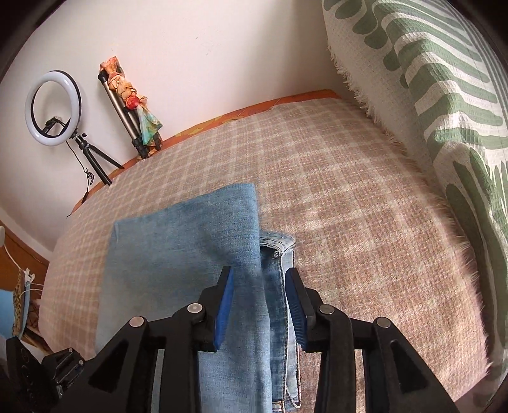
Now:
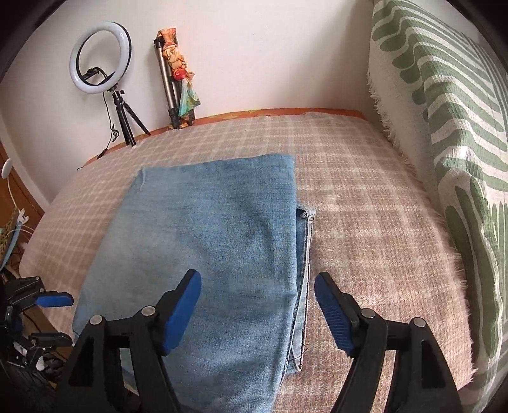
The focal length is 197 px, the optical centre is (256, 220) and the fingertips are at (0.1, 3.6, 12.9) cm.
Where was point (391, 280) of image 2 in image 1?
[390, 302]
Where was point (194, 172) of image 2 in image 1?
[158, 219]
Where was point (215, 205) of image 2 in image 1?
[182, 254]
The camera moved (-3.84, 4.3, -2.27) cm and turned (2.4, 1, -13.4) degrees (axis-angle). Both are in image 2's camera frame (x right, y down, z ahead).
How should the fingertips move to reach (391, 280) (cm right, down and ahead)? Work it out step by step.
In image 1: (390, 302)
Lens distortion: too large to triangulate
Depth by eye ≈ 15.4 cm
Right of the camera ≈ 13.4 cm
Down from the camera ≈ 6.0 cm
From the fingertips = (right, down, depth) - fingertips = (13.4, 6.0, 15.4) - (0.1, 3.6, 12.9) = (13.3, 2.4, 2.5) cm
Between the fingers? no
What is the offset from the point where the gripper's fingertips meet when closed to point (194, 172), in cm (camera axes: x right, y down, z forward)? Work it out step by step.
In image 1: (158, 219)
Lens distortion: too large to triangulate
Depth by eye ≈ 23.1 cm
Right of the camera ≈ -7.7 cm
Down from the camera ≈ -6.0 cm
From the fingertips = (right, down, depth) - fingertips = (-7.7, -6.0, 23.1) - (0.1, 3.6, 12.9) = (-7.8, -9.6, 10.2) cm
Between the fingers? no
